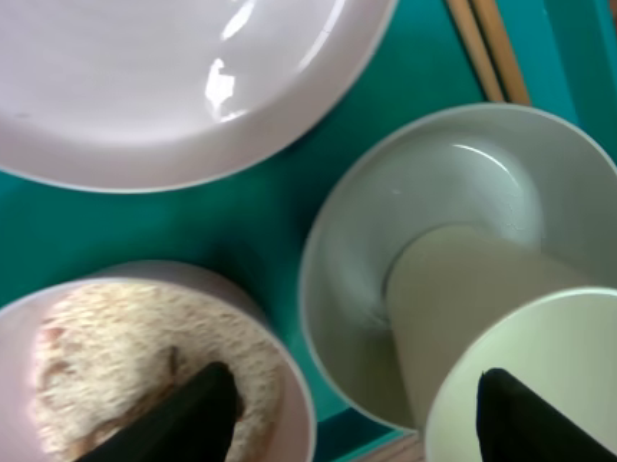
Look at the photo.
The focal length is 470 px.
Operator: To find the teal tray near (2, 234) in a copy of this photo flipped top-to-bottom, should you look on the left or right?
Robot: left
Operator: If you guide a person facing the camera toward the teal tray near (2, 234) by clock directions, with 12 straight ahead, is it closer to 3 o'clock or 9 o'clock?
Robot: 3 o'clock
